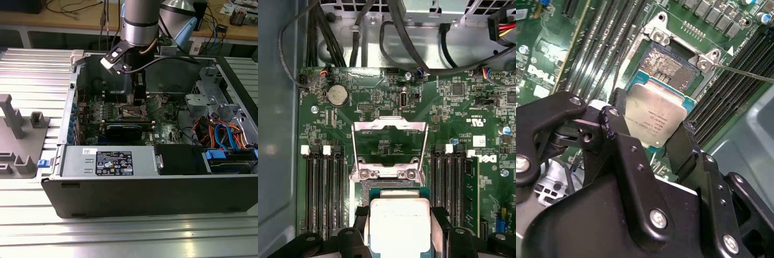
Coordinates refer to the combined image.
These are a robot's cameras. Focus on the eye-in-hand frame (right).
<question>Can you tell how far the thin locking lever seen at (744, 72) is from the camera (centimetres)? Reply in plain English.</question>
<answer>The distance from the camera to the thin locking lever seen at (744, 72) is 14.7 cm.</answer>
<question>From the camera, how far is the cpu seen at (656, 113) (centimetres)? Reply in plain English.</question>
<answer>In camera coordinates, the cpu seen at (656, 113) has a depth of 14.5 cm.</answer>
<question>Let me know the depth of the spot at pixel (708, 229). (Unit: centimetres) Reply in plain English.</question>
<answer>The spot at pixel (708, 229) lies at roughly 7.2 cm from the camera.</answer>
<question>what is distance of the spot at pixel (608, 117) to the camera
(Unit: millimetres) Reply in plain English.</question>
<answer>Seen from the camera, the spot at pixel (608, 117) lies at a depth of 103 mm.</answer>
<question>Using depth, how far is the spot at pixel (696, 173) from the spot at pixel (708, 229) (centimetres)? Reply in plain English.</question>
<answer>The real-world distance between the spot at pixel (696, 173) and the spot at pixel (708, 229) is approximately 4.0 cm.</answer>
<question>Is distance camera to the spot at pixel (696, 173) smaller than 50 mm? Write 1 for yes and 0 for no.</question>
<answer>0</answer>
